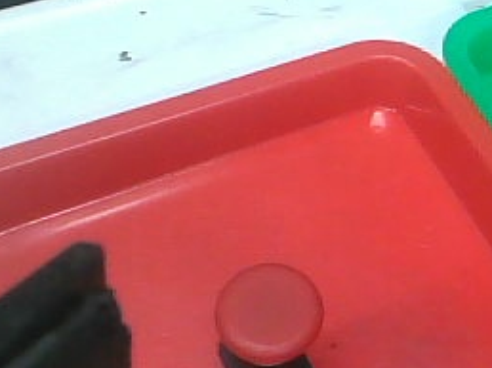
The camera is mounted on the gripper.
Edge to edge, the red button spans 36 millimetres.
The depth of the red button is 327 millimetres.
